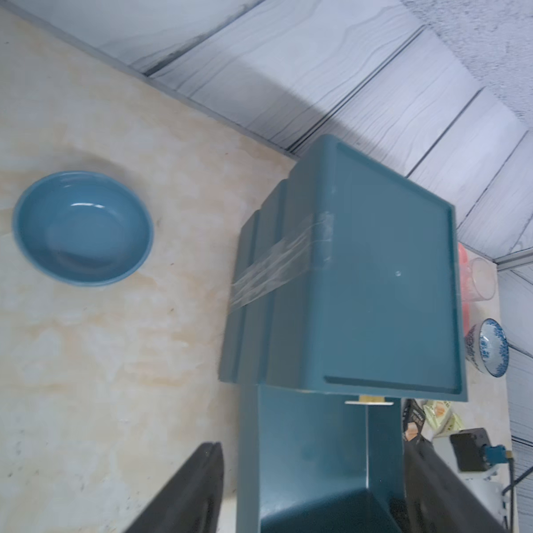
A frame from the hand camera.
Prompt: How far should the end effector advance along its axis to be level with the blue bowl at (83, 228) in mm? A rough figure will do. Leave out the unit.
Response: 261

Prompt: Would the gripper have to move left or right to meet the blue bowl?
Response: left

